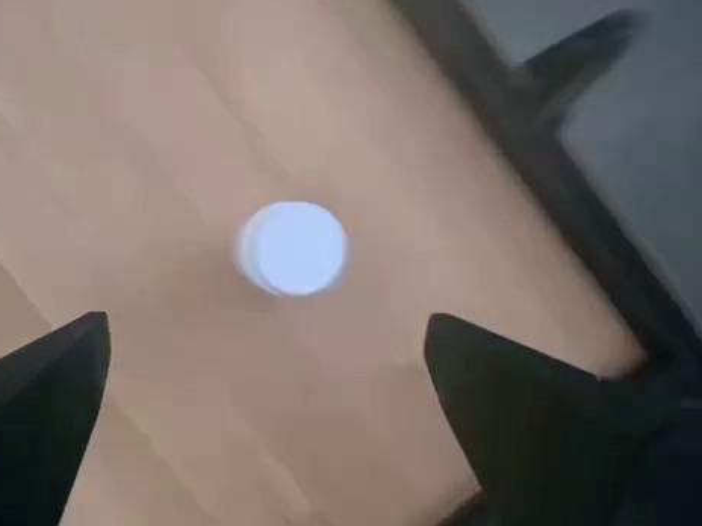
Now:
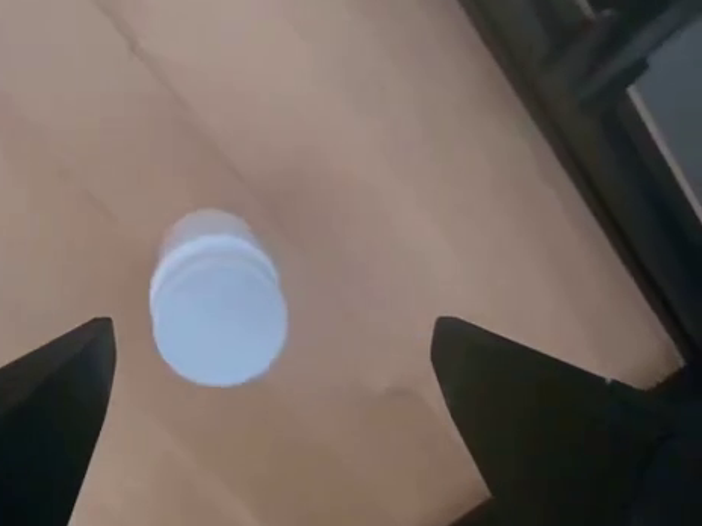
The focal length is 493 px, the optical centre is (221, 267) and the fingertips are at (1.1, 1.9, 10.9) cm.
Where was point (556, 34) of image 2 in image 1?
[508, 94]
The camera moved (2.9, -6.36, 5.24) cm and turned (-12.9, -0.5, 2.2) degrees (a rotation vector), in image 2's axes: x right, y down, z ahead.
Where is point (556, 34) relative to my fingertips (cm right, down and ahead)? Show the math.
Match in image 1: (508, 94)
Lens distortion: small
With the camera's turn undone = (508, 94) rotated by (12.9, 0.5, -2.2) degrees = (538, -58)
Disparity in y = -58 - 34 = -92 px
Pixels from centre = -58 - 267 = -325 px
Depth = (focal length * move down - pixels from centre * move ahead) / disparity = (493 * (-6.36) - (-325) * 5.24) / (-92) = (-3135.48 - (-1703)) / (-92) = -1432.48 / (-92) = 15.6 cm
Right of the camera ~ 10.7 cm
Down from the camera ~ -7.6 cm
Offset = (right, down, depth) - fingertips = (10.7, -7.6, 15.6) - (1.1, 1.9, 10.9) = (9.6, -9.5, 4.7) cm
Between the fingers? no
